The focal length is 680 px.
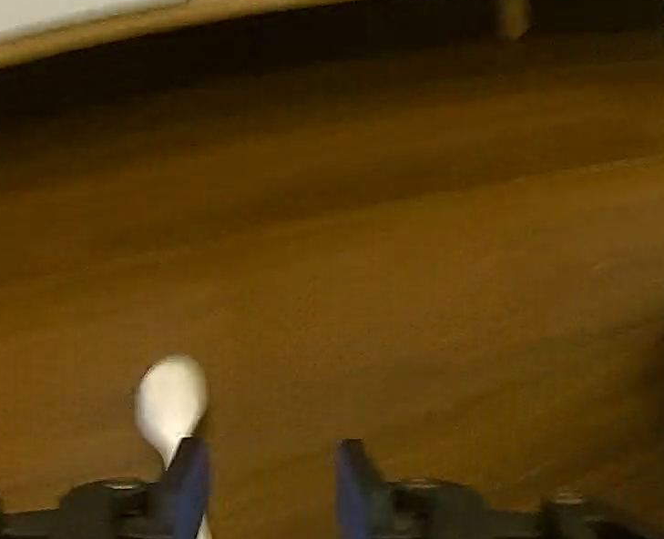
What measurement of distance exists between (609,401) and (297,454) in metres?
0.16

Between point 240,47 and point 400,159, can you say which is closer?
point 400,159

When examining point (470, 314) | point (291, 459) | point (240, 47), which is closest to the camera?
point (291, 459)

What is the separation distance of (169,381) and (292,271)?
0.10m

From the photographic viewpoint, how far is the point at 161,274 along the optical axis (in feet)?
1.30

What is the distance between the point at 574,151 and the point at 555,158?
0.81 inches

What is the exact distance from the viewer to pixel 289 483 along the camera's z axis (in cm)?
29.9

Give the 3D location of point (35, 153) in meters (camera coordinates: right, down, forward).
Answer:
(-0.233, -0.094, 0.494)

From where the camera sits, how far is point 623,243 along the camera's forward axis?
410 mm

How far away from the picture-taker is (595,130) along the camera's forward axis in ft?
1.64

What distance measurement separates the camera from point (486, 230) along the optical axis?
41.8 centimetres

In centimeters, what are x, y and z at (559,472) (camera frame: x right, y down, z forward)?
(11.0, 9.5, 29.9)

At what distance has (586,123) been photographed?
1.670ft

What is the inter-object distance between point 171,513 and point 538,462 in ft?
0.81

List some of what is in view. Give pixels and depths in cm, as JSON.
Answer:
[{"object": "spoon", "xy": [171, 393], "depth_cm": 32.7}]

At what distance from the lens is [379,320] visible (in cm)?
36.8

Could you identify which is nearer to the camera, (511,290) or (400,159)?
(511,290)

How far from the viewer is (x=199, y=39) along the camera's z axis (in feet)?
2.04
